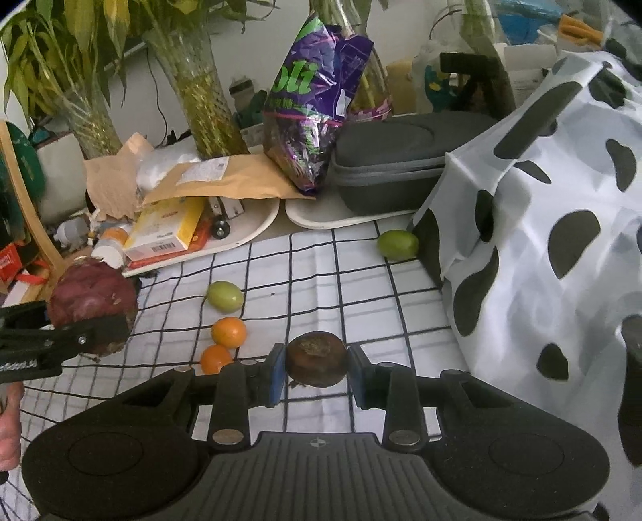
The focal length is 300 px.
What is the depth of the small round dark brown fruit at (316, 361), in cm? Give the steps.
Actual size ≈ 2.7 cm
Opposite edges: (316, 331), (316, 387)
Size in pixels = 387 - 331 = 56 px
Depth = focal length * actual size / size in pixels = 300 * 2.7 / 56 = 14.5 cm
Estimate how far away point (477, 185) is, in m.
0.194
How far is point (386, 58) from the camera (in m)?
0.704
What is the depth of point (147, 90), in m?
0.752
